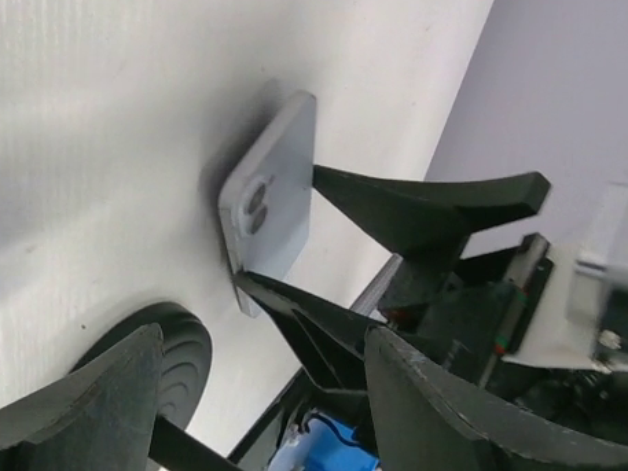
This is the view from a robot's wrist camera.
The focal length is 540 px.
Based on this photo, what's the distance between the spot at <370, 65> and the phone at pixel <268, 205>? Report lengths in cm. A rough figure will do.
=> roughly 14 cm
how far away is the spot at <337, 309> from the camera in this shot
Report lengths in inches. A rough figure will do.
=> roughly 10 in
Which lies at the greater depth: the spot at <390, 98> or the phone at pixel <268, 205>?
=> the spot at <390, 98>
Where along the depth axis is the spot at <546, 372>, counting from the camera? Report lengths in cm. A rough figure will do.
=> roughly 27 cm
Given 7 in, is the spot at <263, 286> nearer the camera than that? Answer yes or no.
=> no
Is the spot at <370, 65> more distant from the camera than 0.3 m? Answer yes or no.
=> yes
